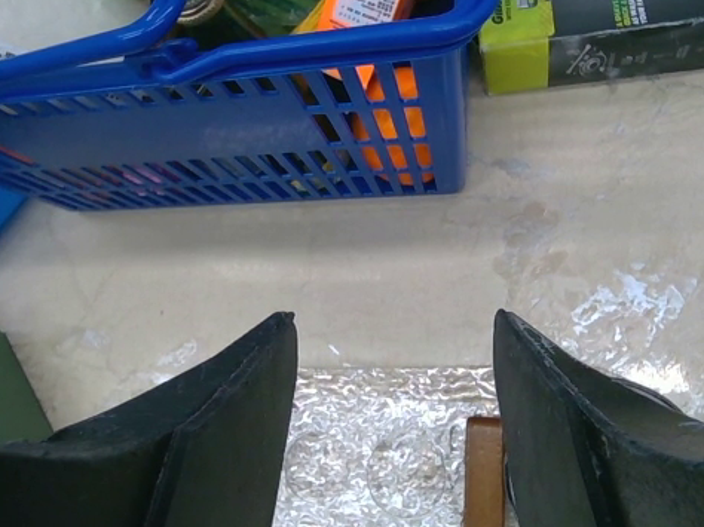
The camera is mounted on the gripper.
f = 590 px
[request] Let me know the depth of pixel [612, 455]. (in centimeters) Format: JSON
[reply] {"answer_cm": 6.4}
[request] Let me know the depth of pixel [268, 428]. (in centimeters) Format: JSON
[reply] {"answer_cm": 11.8}
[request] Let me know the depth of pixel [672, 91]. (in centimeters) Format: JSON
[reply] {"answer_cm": 38.6}
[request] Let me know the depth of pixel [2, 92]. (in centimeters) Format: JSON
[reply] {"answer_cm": 27.2}
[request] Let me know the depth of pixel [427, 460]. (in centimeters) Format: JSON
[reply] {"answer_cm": 36.0}
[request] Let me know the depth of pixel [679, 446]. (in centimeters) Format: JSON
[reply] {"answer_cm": 6.2}
